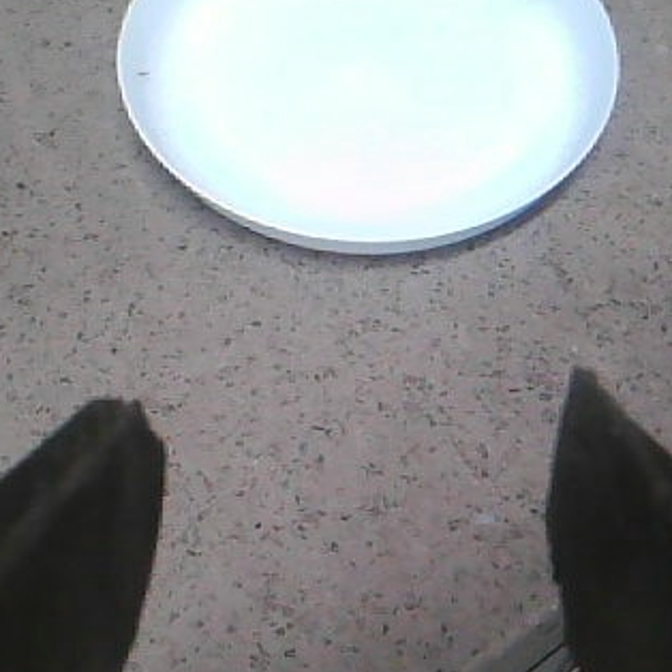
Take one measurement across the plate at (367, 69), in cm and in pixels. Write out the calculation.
Actual size ≈ 18.2 cm
Edge pixels: (118, 71), (617, 71)
Apparent size = 617 - 118 = 499 px
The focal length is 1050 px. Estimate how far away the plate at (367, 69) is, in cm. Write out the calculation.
Distance = focal length × actual size / apparent size = 1050 × 18.2 / 499 = 38.3 cm
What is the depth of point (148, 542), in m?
0.115
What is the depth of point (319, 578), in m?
0.291
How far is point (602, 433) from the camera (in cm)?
10.8
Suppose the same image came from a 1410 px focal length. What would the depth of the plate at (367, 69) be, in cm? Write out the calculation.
Distance = focal length × actual size / apparent size = 1410 × 18.2 / 499 = 51.4 cm
